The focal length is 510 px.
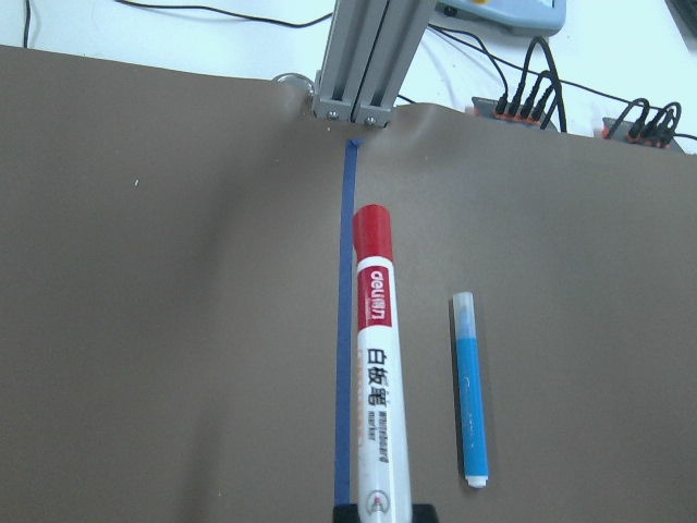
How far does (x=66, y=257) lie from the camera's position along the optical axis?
0.347m

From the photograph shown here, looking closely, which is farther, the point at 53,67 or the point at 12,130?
the point at 53,67

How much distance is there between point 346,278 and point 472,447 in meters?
0.147

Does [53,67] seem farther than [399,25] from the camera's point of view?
Yes

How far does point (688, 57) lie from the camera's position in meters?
0.747

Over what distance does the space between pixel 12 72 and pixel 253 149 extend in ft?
0.638

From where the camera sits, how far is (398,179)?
16.81 inches

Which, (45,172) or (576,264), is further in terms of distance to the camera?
(576,264)

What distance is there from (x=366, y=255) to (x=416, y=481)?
0.204 m

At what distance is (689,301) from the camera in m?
0.441

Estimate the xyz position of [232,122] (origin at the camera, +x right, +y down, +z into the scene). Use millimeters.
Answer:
(-95, -116, 415)

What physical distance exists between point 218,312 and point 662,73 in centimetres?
72.2

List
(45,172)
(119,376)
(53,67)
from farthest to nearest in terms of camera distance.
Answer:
(53,67)
(45,172)
(119,376)

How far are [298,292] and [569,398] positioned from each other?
21.9 cm

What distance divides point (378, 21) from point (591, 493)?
0.360m

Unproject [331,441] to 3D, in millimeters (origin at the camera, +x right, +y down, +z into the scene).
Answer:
(-11, 118, 336)

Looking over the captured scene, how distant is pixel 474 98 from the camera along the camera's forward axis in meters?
0.613

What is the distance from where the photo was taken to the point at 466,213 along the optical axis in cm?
42.9

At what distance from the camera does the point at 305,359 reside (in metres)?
0.354

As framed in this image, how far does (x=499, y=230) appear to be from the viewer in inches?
16.88

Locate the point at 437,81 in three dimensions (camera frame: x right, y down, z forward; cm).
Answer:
(11.0, -22.6, 62.7)

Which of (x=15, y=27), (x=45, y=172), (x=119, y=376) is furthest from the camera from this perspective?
(x=15, y=27)

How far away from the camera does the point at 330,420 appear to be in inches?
13.42
